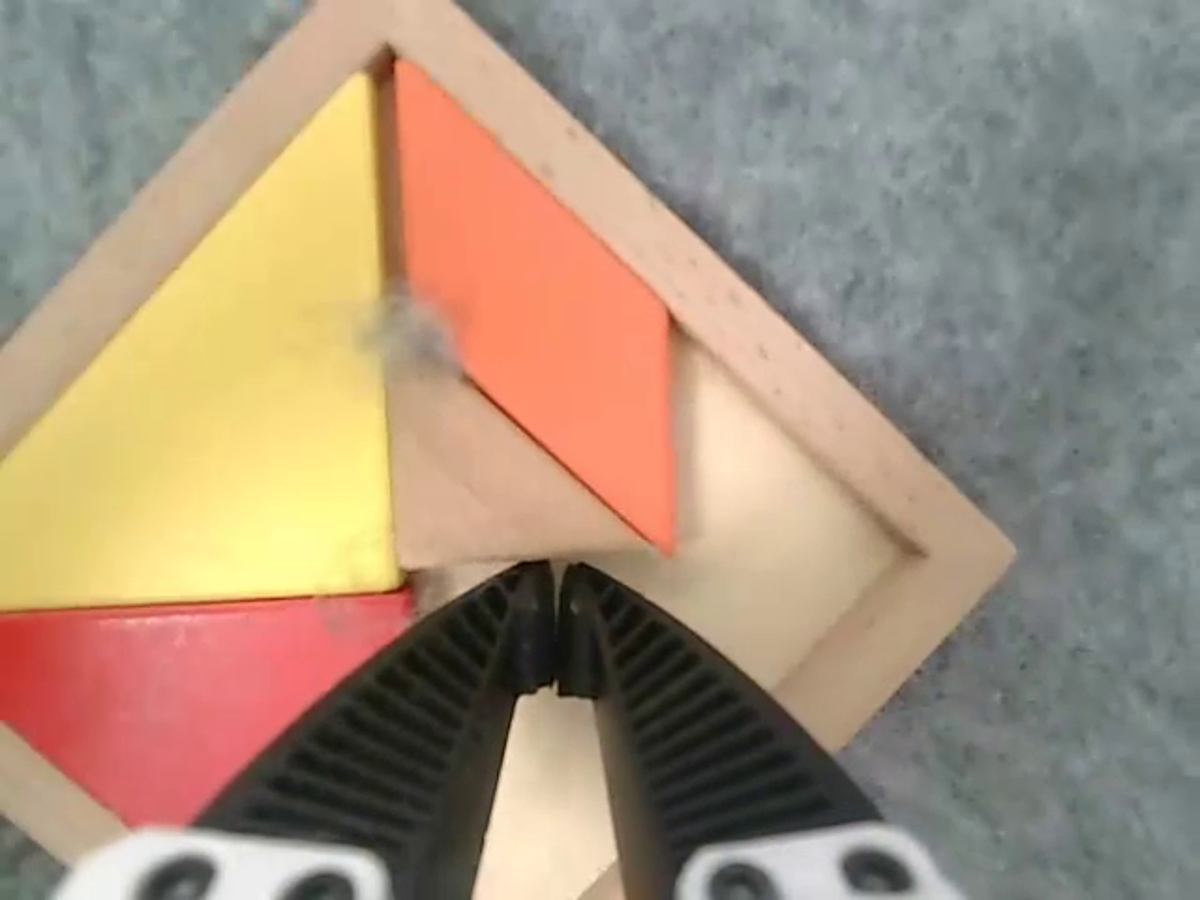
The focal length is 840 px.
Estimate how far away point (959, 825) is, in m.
0.133
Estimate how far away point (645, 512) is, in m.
0.117
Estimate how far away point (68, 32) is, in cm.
11.8
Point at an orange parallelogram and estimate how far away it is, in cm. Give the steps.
Position in the image: (533, 319)
Opposite edges: (467, 371), (598, 240)
Apparent size = √((598 − 467)² + (371 − 240)²) = 185 px
Physical size ≈ 2.5 cm
Distance from the camera = focal length × physical size ÷ apparent size = 840 × 2.5 ÷ 185 = 11.4 cm
